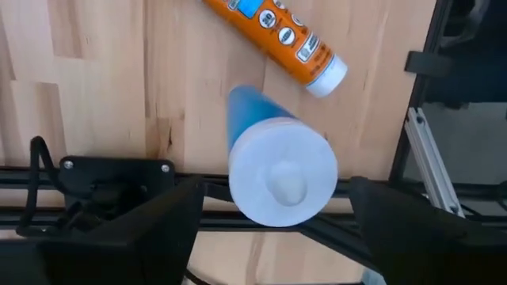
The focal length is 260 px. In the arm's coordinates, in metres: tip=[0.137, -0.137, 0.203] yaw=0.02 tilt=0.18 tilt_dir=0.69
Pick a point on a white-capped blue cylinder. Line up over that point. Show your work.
White-capped blue cylinder: at (282, 158)
Going straight down, the gripper lands at: (279, 189)
Error right in the image ≈ -0.002 m
Error up in the image ≈ 0.017 m
Image right, in the arm's axes = (cos(yaw), sin(yaw)) = (cos(0.02), sin(0.02)) = (1.000, 0.020)
Image up, in the arm's axes = (-sin(yaw), cos(yaw)) = (-0.020, 1.000)
Move = error right · image right + error up · image up = -0.002 · (1.000, 0.020) + 0.017 · (-0.020, 1.000) = (-0.002, 0.017) m
Goal = tip + move = (0.137, -0.137) + (-0.002, 0.017) = (0.135, -0.120) m
Distance to move = √((-0.002)² + 0.017²) = 0.017 m
Lined up already (within 0.02 m)? 0.017 < 0.02, so yes
